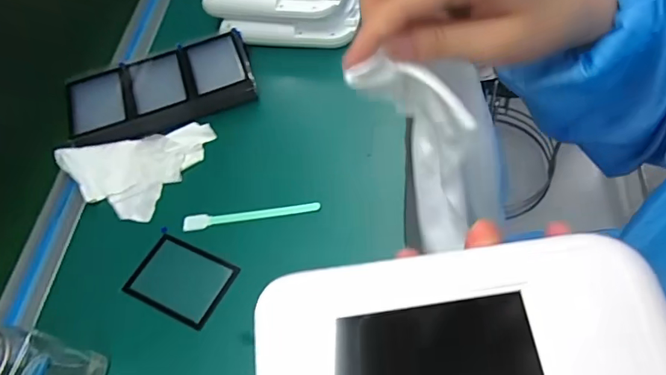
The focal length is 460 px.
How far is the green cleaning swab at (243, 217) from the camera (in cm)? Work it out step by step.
Edges: (182, 225), (321, 207)
Actual span ~ 12.4 cm
Apparent span = sqrt((321 - 182)**2 + (225 - 207)**2) = 140 px
Depth = focal length * actual span / apparent span = 460 * 12.4 / 140 = 40.7 cm
